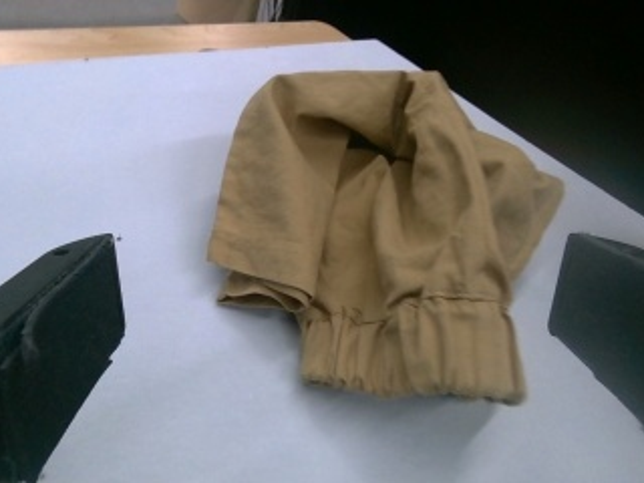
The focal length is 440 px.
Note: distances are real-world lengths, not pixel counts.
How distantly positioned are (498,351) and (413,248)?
0.060m

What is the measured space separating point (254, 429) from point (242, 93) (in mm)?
305

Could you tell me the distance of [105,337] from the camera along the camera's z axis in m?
0.081

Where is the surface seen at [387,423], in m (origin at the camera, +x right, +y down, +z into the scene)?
(0.032, 0.090, 0.218)

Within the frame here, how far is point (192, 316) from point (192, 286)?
0.020 meters

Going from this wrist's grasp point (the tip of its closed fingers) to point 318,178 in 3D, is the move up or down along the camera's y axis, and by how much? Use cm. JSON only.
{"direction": "up", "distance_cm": 4.2}

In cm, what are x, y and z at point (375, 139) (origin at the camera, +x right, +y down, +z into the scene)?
(3.7, -7.1, 30.8)

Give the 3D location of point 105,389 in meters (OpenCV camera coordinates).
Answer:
(-0.095, 0.065, 0.185)

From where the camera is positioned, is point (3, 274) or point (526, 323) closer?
point (3, 274)

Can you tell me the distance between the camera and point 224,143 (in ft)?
1.106

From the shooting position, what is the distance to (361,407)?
0.220 meters

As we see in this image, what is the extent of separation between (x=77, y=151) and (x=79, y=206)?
0.053 metres

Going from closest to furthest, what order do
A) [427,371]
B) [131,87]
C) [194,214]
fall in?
[427,371] < [194,214] < [131,87]

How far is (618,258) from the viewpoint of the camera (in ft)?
0.266

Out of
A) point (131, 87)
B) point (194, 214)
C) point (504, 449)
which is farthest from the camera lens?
point (131, 87)

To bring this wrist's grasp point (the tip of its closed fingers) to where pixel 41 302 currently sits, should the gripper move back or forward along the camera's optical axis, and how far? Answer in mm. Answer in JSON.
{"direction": "back", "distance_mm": 49}

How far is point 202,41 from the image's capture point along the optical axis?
19.48 inches

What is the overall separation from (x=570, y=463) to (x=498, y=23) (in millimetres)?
918

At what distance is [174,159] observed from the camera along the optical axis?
0.306m

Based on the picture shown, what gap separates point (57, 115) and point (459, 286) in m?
0.292

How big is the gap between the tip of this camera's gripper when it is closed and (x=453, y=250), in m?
0.103

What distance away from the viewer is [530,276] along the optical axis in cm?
34.2

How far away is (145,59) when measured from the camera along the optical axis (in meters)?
0.390

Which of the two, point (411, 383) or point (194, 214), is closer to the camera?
point (411, 383)

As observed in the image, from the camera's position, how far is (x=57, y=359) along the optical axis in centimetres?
6.6

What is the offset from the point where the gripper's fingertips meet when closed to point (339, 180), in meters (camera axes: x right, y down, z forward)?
(0.010, -0.044, 0.192)
